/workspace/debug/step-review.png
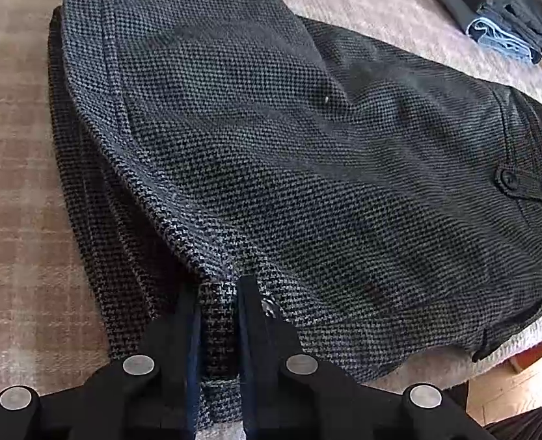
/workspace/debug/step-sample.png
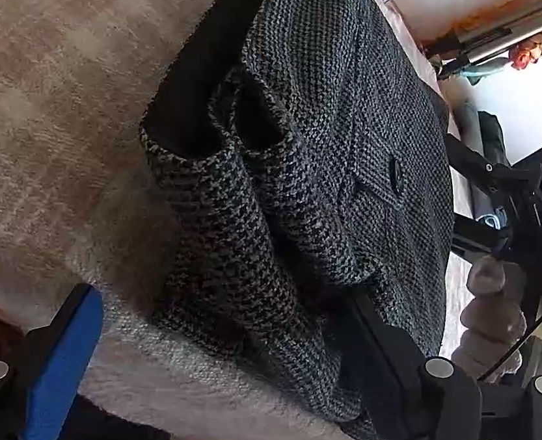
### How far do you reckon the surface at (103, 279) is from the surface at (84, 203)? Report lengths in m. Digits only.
0.024

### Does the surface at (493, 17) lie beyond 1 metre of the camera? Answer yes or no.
no

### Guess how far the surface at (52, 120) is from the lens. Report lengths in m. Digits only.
0.108

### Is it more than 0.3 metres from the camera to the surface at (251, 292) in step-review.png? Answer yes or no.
no

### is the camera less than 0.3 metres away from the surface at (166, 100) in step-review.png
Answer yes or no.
yes

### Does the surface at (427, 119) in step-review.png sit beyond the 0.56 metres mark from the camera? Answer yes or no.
no

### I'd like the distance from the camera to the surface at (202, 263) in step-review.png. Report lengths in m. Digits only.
0.116

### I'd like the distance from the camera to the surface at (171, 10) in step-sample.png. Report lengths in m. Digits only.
0.158

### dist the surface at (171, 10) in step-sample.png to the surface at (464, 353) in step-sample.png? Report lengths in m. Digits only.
0.256

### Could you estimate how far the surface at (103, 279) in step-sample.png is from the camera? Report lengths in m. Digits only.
0.113

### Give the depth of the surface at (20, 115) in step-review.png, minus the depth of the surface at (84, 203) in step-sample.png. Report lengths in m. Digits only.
0.060

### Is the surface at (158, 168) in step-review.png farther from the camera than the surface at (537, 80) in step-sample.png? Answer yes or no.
no

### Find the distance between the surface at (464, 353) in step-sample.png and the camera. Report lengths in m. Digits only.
0.226

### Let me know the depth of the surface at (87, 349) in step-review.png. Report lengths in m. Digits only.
0.146

